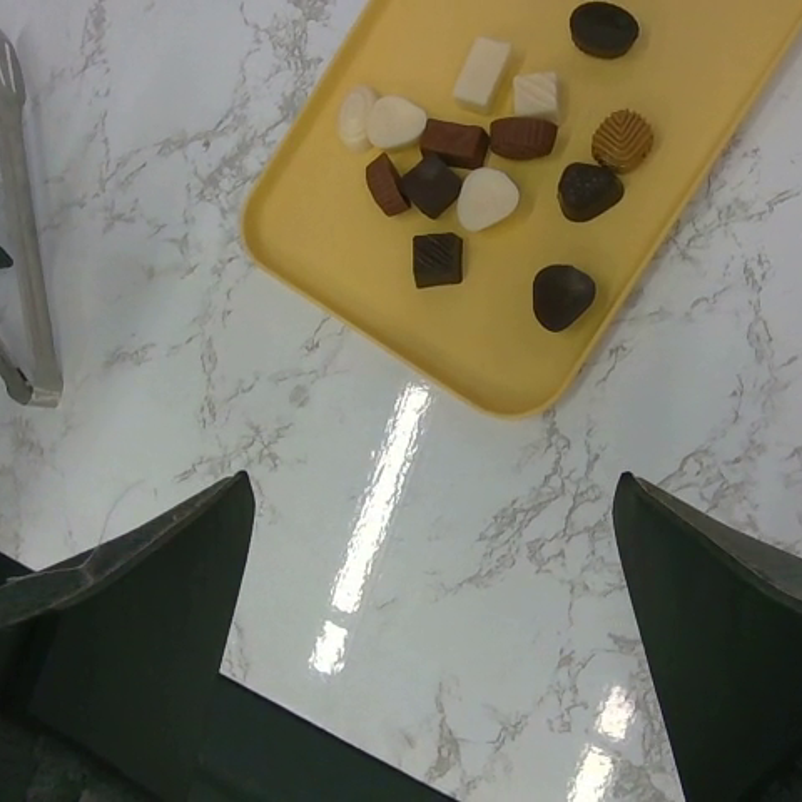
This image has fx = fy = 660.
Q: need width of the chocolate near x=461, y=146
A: 2.2 cm
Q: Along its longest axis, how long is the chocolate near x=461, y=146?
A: 3.6 cm
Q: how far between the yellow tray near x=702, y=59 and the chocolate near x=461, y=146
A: 13.4 cm
